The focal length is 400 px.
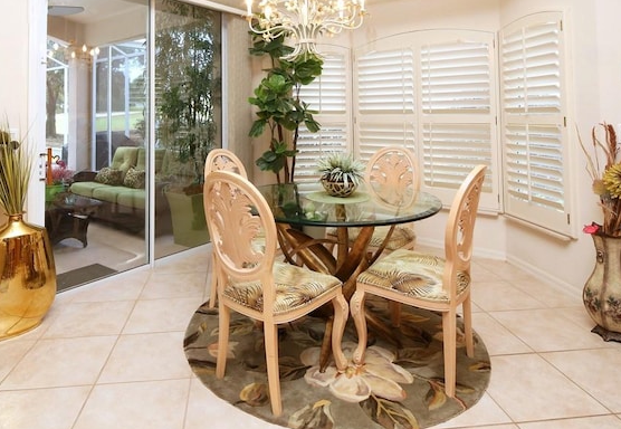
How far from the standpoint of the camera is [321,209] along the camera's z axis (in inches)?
83.9

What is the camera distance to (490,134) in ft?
12.3

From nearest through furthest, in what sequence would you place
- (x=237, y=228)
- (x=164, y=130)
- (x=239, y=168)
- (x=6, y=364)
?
1. (x=237, y=228)
2. (x=6, y=364)
3. (x=239, y=168)
4. (x=164, y=130)

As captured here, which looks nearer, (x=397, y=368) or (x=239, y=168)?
(x=397, y=368)

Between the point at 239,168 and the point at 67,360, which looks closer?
the point at 67,360

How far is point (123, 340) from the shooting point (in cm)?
232

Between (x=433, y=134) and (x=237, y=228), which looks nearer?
(x=237, y=228)

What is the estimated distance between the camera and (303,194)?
2.58 m

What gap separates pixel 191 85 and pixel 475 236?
3147mm

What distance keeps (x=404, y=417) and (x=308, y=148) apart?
3.21m

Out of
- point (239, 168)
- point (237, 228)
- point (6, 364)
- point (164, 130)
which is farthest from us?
point (164, 130)

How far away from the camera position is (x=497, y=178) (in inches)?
149

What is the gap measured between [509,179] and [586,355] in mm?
1827

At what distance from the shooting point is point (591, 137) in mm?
2743

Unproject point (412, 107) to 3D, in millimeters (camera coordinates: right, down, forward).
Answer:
(1029, -1080, 4070)

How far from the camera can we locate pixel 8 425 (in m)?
1.62

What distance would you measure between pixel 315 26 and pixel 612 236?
2085 millimetres

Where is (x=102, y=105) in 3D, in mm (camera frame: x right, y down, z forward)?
(-1684, -880, 3157)

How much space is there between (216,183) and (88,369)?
4.07ft

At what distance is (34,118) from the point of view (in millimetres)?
2625

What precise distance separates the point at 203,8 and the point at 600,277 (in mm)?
3892

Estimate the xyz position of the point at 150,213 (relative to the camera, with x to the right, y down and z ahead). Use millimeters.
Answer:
(-1458, -6, 3584)

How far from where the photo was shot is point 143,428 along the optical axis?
1614 millimetres
